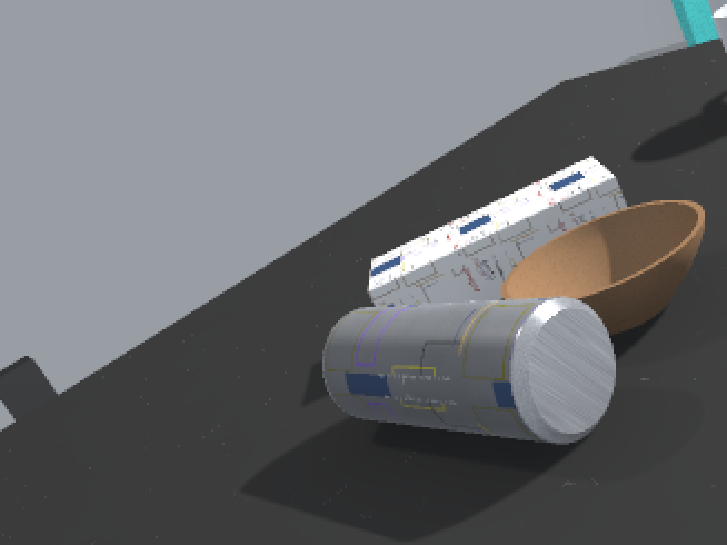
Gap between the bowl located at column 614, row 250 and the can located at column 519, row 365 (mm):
12
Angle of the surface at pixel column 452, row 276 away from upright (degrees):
0
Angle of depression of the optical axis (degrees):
14
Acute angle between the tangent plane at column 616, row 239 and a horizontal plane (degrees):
54
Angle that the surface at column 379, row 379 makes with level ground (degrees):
69
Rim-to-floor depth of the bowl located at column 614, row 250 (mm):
28
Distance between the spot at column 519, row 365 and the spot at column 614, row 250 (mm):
154
